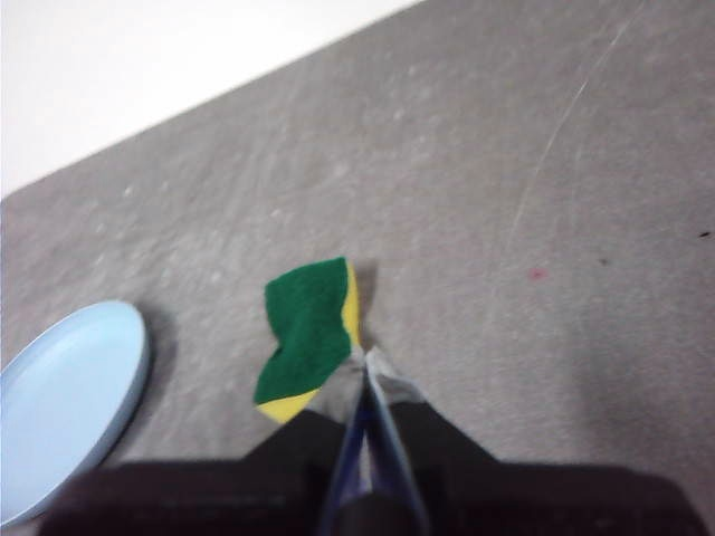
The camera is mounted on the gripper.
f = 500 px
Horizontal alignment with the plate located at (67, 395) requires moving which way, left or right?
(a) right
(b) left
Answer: (b) left
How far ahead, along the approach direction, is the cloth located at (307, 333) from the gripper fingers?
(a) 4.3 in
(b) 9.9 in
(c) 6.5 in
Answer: (c) 6.5 in
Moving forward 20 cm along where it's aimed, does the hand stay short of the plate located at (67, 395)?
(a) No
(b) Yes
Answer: (b) Yes
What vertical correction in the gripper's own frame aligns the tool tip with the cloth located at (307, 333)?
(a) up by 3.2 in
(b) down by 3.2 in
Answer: (b) down by 3.2 in
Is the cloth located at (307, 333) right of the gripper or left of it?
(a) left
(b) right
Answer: (a) left
